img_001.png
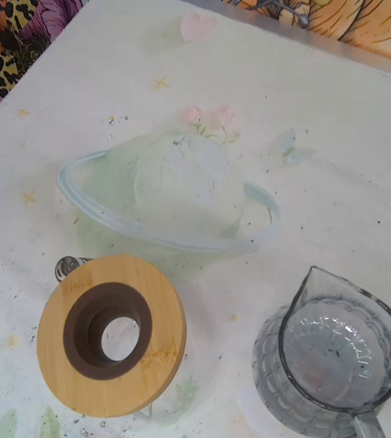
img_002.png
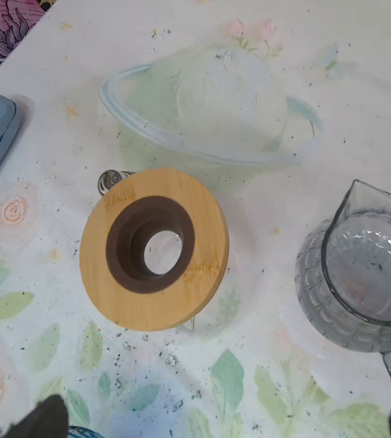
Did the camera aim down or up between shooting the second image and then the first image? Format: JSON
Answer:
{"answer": "up"}
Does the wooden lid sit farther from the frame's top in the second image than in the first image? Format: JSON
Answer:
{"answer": "no"}
